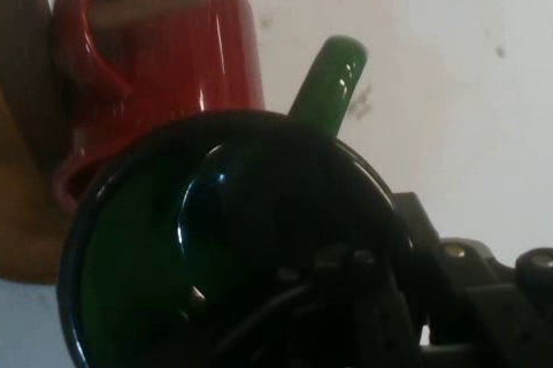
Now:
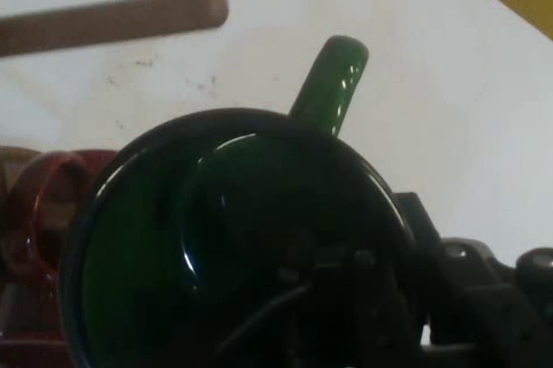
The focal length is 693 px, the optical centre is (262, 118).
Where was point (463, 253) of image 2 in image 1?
on the gripper
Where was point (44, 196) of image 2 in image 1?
[86, 2]
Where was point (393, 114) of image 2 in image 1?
out of view
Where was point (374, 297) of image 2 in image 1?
on the gripper
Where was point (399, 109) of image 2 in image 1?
out of view
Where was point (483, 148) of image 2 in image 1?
out of view
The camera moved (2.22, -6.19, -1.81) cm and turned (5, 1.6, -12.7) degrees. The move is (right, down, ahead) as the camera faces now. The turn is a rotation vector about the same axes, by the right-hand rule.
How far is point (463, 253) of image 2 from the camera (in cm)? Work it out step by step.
In image 1: it moves with the camera, so can't triangulate
Depth ≈ 14.0 cm
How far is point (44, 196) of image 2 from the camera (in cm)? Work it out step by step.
In image 1: (86, 2)
Lens distortion: small
With the camera's turn undone = (86, 2) rotated by (-5, -1.6, 12.7) degrees = (91, 25)
Shift in y = 25 - 196 = -171 px
Pixels from centre = 25 - 118 = -93 px
Depth = (focal length · move down - pixels from centre · move ahead) / shift = (693 · (-6.19) - (-93) · (-1.81)) / (-171) = (-4289.67 - 168.33) / (-171) = -4458 / (-171) = 26.1 cm
